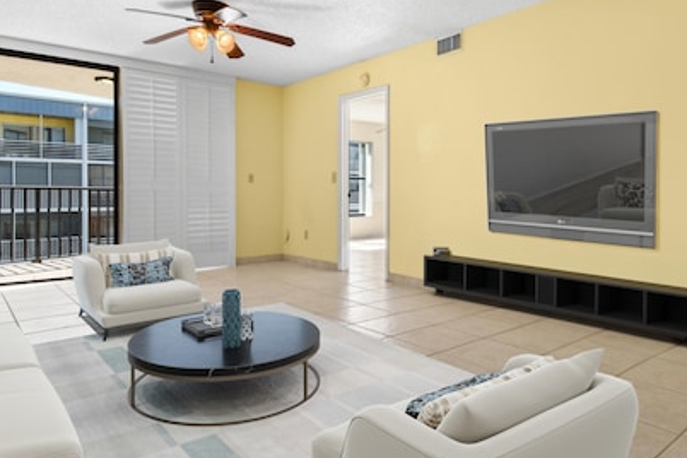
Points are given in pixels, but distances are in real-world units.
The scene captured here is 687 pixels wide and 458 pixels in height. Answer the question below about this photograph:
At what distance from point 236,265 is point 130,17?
3844 mm

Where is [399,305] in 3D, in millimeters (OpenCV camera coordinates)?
(577, 760, 5150)

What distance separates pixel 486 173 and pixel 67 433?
4.27 metres

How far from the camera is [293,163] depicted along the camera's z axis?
835 centimetres

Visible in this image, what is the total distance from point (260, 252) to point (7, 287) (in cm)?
325

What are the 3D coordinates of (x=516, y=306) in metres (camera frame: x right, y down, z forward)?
(1.65, 0.74, 4.73)

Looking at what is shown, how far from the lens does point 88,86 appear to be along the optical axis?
9603 mm

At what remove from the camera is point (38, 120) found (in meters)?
13.6

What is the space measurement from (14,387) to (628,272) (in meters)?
4.06

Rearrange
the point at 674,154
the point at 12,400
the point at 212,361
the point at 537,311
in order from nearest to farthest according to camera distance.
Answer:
the point at 12,400, the point at 212,361, the point at 674,154, the point at 537,311

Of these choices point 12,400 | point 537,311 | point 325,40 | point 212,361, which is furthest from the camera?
point 325,40

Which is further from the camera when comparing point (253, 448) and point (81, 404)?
point (81, 404)

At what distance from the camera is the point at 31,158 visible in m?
13.5

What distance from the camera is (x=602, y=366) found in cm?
318

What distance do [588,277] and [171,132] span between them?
580cm

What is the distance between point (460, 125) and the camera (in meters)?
5.45

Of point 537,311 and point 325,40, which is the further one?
point 325,40

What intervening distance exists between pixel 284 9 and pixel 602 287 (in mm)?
3842

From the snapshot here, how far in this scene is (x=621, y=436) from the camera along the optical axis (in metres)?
1.48

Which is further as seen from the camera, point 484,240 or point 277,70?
point 277,70

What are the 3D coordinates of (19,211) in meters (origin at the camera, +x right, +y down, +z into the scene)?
(-5.92, -0.35, 10.39)

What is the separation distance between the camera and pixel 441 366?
333cm

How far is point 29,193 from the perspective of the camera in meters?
9.27
